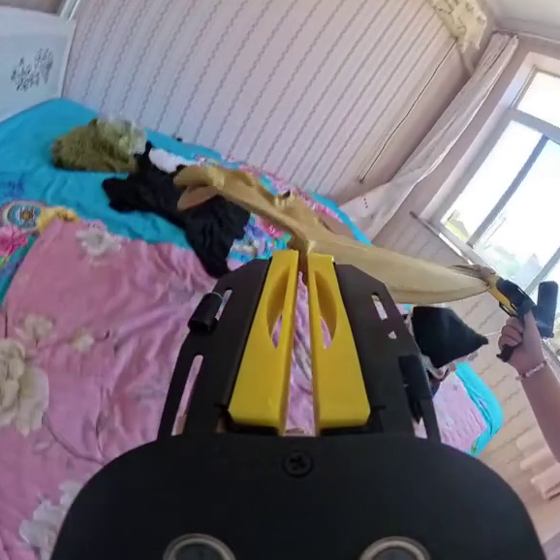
Pixel (258, 45) is at a depth of 1.463 meters.
Pixel (482, 52) is farther from the camera than pixel (418, 448) by 1.577 meters.
Relative to the camera, pixel (135, 144) sits at a depth of 1.157 meters.
A string stretched from pixel (135, 144) to pixel (482, 52) would measure 3.255 meters.
